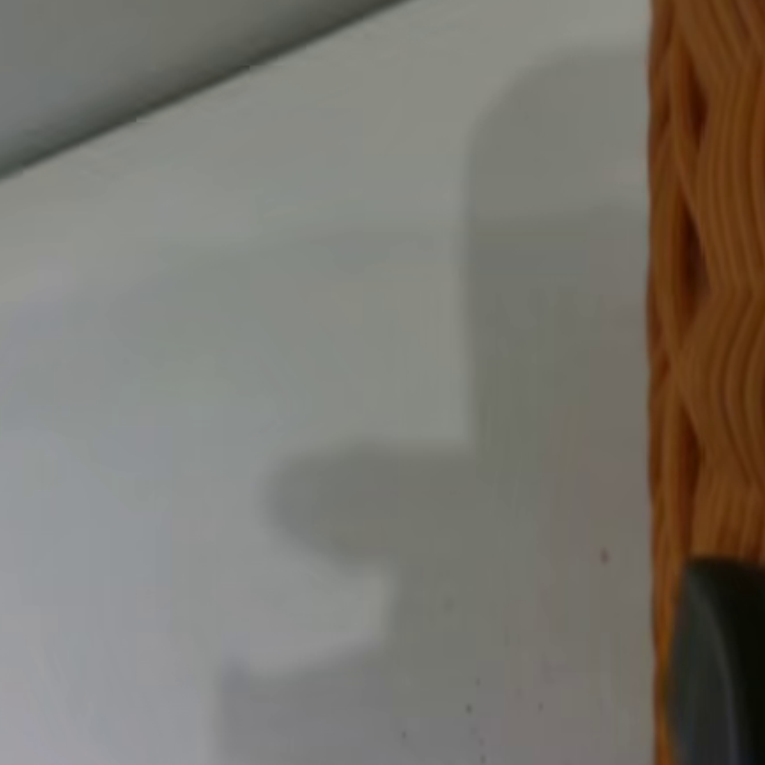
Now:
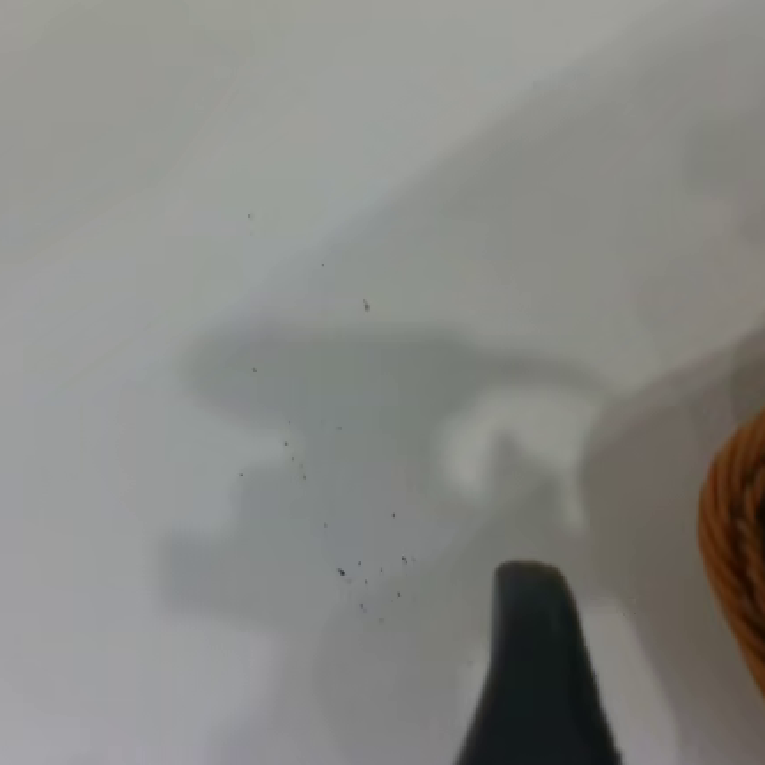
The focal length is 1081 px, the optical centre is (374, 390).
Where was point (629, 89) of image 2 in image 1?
out of view
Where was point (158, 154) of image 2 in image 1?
[386, 323]
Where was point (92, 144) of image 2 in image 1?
[315, 297]
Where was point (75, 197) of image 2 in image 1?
[281, 351]
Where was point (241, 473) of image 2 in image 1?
[398, 727]
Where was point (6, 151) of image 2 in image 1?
[218, 285]
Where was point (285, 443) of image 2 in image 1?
[461, 702]
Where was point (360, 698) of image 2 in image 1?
out of view
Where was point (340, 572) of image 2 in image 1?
out of view
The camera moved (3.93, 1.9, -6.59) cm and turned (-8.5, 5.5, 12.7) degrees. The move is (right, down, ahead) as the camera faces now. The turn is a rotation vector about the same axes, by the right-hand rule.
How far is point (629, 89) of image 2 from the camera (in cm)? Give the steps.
In image 1: out of view, so can't triangulate
Depth by eye ≈ 37.8 cm
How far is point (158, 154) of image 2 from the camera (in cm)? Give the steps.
In image 1: (386, 323)
Lens distortion: small
With the camera's turn undone = (386, 323) rotated by (8.5, -5.5, -12.7) degrees = (248, 171)
Parallax in x = 248 - 158 = 90 px
Pixels from centre = 248 - 374 = -126 px
Depth = (focal length * move right - pixels from centre * move ahead) / parallax = (1081 * 3.93 - (-126) * (-6.59)) / 90 = (4248.33 - 830.34) / 90 = 3417.99 / 90 = 38.0 cm
